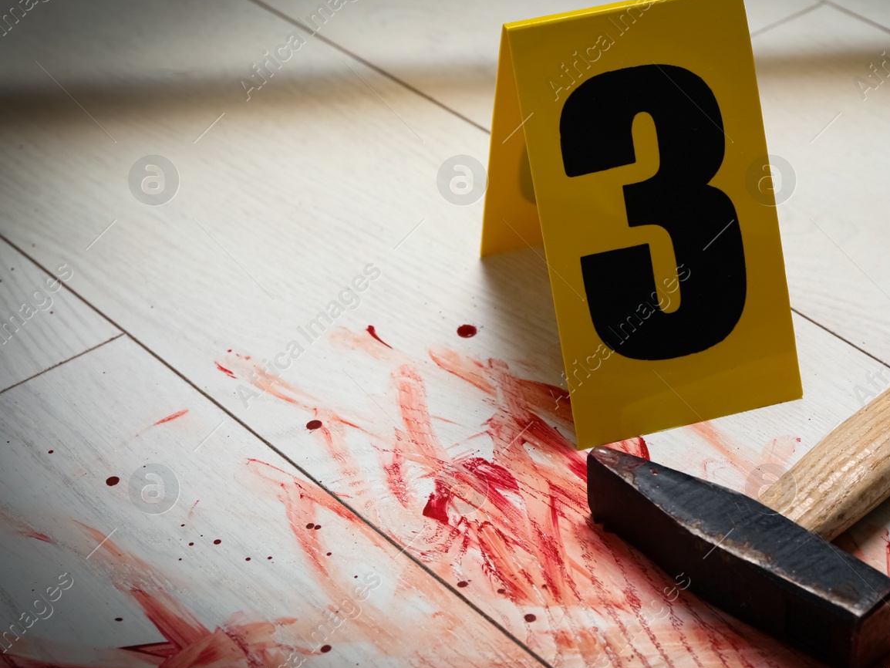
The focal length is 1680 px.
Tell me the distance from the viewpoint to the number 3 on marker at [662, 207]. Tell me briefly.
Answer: About 50.5 cm from the camera.
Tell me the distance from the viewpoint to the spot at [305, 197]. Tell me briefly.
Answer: About 61.4 cm from the camera.
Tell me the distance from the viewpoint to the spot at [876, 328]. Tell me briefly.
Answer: About 55.7 cm from the camera.
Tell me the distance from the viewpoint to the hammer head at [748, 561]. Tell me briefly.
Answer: About 44.4 cm from the camera.
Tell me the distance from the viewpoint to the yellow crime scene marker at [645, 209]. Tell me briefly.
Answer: About 50.4 cm from the camera.
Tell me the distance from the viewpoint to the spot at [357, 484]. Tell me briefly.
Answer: About 50.2 cm from the camera.
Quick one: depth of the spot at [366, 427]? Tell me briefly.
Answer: Close to 52.0 cm.
